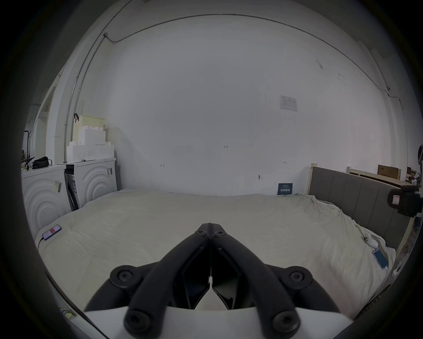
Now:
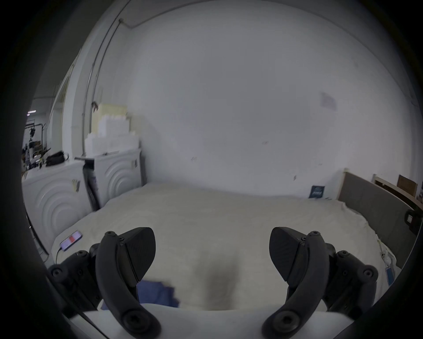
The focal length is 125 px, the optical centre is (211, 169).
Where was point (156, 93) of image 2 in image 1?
[130, 106]
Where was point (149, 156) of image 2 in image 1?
[123, 165]
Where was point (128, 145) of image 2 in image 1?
[105, 154]
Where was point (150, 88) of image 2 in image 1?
[125, 101]
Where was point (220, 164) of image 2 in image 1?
[186, 169]
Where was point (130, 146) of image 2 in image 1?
[106, 155]
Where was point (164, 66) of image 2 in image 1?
[138, 81]
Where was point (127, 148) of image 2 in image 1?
[103, 157]
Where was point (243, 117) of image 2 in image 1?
[205, 124]
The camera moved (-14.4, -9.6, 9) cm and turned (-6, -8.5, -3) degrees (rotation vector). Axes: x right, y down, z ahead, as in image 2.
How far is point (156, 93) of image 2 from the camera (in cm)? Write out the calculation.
Same point in image 1: (130, 106)
Lens distortion: too large to triangulate
Depth ≈ 112.8 cm
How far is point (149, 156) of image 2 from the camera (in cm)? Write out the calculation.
Same point in image 1: (123, 165)
Lens distortion: too large to triangulate
Depth ≈ 132.4 cm
